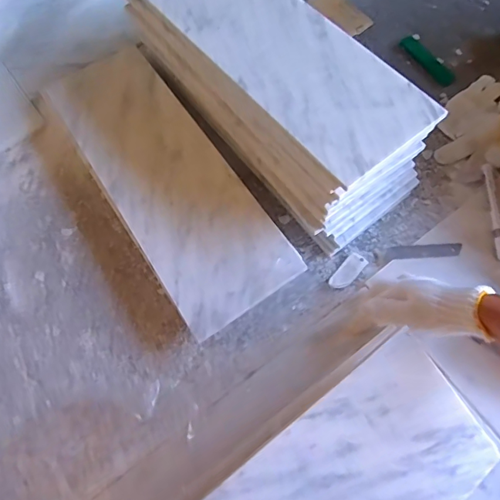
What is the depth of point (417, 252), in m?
0.594
